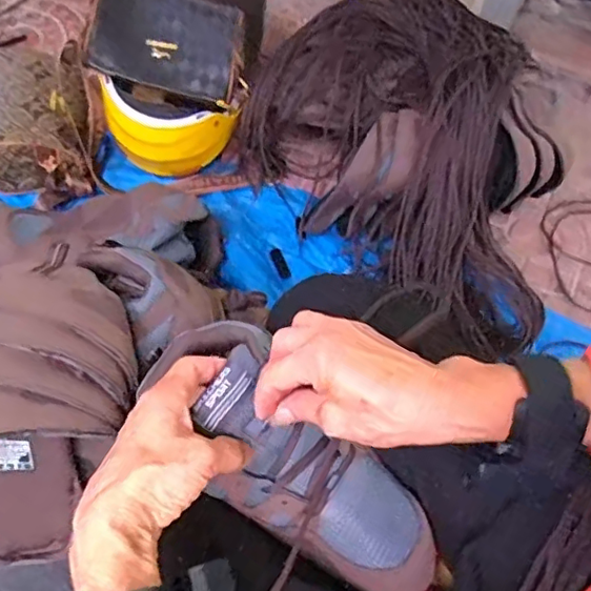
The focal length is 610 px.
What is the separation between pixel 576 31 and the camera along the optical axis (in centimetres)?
120.0

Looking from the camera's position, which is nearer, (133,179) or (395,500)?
(395,500)

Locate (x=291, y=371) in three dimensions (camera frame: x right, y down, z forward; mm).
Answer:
(-2, 44, 344)

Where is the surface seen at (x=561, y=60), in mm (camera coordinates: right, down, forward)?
(498, -440, 1170)

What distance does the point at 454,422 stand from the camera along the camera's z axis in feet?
1.036

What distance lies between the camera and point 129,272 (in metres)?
0.495

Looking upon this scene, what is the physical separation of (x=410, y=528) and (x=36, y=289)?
30.4 centimetres

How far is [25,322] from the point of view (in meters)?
0.403

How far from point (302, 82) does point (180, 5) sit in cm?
20.8

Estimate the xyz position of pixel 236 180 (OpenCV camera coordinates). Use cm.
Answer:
(-9.8, -18.8, 100.5)

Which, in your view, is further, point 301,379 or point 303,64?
point 303,64

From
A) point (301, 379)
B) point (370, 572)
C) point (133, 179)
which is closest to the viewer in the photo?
point (301, 379)

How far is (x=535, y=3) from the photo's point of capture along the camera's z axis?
48.37 inches

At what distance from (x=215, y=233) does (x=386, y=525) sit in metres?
0.576

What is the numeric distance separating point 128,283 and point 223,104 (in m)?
0.497

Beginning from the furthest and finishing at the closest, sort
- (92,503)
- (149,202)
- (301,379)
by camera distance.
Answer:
(149,202) → (301,379) → (92,503)

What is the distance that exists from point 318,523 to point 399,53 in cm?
77.2

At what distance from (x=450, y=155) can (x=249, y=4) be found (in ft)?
1.277

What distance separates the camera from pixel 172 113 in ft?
2.864

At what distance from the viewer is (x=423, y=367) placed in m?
0.333

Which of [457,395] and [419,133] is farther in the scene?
[419,133]

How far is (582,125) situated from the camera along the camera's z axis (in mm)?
1099

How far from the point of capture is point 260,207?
39.12 inches
